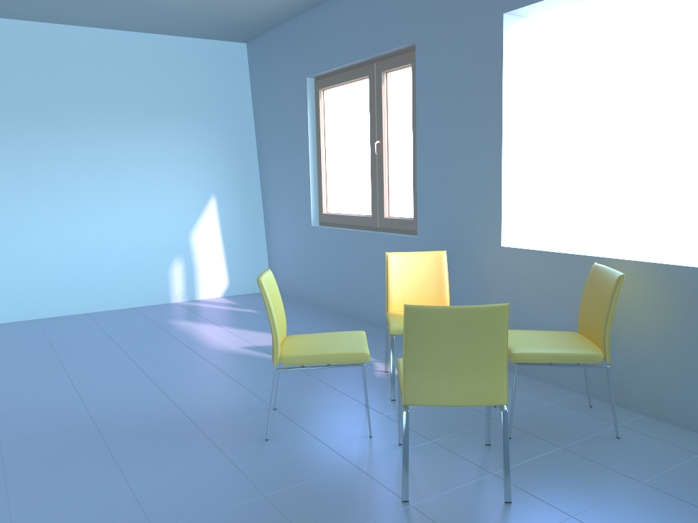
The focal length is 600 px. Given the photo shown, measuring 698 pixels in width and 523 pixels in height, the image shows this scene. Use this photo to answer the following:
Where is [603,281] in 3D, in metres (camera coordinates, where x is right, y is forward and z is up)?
(1.11, 2.64, -0.09)

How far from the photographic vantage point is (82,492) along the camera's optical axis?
2219mm

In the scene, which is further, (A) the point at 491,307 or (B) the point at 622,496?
(B) the point at 622,496

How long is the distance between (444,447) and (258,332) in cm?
226

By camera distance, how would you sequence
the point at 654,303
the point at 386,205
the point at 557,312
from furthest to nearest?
the point at 386,205, the point at 557,312, the point at 654,303

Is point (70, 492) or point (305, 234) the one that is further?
point (305, 234)

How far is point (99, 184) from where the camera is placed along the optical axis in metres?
5.34

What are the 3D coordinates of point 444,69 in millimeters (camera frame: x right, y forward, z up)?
(581, 3693, 1172)

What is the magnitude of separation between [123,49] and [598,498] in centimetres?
524

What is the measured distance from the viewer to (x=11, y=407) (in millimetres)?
3091

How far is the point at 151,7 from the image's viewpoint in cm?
479

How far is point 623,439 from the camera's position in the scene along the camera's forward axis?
2.54 m

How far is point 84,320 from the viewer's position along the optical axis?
5.05 m

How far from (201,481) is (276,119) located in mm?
4054

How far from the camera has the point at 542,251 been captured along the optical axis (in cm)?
319

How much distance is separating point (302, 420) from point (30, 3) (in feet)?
12.8

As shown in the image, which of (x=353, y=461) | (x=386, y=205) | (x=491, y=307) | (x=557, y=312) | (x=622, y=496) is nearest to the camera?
(x=491, y=307)

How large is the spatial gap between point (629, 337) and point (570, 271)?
1.41 feet

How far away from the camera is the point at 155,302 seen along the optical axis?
561cm

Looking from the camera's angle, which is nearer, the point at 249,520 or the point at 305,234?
the point at 249,520

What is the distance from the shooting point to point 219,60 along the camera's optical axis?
5958mm

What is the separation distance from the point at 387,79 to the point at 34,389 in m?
3.03

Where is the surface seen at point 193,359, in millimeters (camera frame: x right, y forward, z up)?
(-989, 3854, -624)
